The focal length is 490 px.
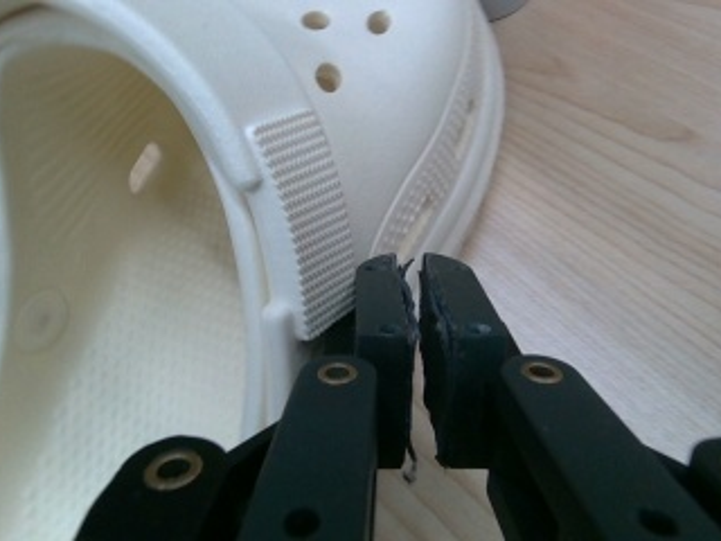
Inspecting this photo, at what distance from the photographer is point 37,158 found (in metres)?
0.123

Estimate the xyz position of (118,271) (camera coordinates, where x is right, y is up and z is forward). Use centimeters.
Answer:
(-8.3, 0.0, 16.9)

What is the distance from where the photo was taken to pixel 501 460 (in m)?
0.073

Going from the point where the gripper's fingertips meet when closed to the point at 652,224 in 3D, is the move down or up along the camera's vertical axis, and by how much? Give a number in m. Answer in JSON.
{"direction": "up", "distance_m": 0.021}

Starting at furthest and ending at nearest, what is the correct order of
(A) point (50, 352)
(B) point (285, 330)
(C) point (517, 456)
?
(A) point (50, 352)
(B) point (285, 330)
(C) point (517, 456)

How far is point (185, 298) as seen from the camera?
173 mm

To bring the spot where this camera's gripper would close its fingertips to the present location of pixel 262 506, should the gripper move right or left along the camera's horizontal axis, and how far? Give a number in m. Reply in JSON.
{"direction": "left", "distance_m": 0.021}

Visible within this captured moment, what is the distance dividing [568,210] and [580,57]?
0.063 meters

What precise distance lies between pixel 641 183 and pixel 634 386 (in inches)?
2.58

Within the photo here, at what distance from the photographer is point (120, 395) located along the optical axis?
16.3 centimetres

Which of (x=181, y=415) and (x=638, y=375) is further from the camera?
(x=181, y=415)

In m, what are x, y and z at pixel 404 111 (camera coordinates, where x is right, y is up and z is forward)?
(0.011, 0.041, 0.127)

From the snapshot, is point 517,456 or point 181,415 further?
point 181,415

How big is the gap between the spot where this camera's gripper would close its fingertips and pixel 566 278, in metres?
0.066

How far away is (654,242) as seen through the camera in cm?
14.9

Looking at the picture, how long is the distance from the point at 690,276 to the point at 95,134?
0.179 m

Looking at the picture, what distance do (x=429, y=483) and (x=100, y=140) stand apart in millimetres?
138

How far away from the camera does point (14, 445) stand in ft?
0.462

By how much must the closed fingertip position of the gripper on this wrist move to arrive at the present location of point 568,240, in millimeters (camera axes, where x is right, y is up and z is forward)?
(55, 16, 43)

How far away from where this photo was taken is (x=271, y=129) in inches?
3.27

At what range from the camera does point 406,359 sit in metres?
0.076

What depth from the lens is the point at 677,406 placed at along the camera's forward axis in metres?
0.133

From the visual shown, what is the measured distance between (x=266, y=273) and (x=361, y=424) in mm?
39

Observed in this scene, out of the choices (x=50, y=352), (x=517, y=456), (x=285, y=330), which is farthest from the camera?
(x=50, y=352)

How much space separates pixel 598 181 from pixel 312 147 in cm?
11.3

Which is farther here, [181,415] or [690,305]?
[181,415]

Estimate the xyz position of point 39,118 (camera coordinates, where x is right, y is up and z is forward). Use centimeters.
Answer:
(-7.6, 3.6, 11.6)
